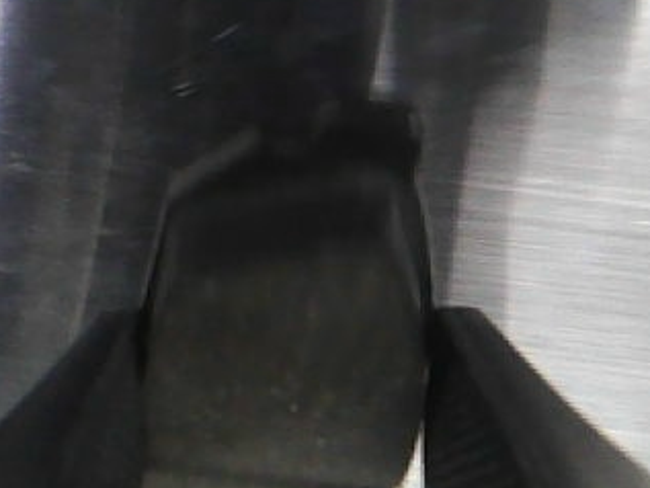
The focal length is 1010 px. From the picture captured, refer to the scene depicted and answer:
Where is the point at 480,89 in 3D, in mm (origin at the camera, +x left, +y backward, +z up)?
(-23, -147, 23)

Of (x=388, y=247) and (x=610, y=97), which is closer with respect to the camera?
(x=388, y=247)

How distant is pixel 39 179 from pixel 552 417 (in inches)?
3.45

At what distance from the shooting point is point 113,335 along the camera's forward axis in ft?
0.362

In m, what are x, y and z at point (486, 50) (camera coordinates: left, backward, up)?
(-0.023, -0.145, 0.028)

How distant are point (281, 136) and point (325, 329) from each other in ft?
0.136

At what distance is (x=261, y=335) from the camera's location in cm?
11.6

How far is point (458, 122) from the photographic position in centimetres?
14.8

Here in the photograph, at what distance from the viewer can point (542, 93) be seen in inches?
5.79

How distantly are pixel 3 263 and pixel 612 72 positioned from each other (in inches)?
3.75

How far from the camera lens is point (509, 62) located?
14.5 cm

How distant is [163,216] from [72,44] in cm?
2.9

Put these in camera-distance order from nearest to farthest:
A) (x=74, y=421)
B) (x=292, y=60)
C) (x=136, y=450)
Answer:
(x=74, y=421)
(x=136, y=450)
(x=292, y=60)

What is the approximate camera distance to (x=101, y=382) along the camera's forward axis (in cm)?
9.8

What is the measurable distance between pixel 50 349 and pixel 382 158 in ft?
0.198

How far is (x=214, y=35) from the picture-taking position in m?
0.143

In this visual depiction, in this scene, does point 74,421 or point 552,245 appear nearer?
point 74,421

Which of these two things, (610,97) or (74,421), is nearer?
(74,421)

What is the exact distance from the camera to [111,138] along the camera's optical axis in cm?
14.8

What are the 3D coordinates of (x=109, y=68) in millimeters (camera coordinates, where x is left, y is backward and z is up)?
(32, -145, 26)

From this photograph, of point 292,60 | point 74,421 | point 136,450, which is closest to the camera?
point 74,421

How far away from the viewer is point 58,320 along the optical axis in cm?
15.8

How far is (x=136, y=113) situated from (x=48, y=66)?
0.048 feet
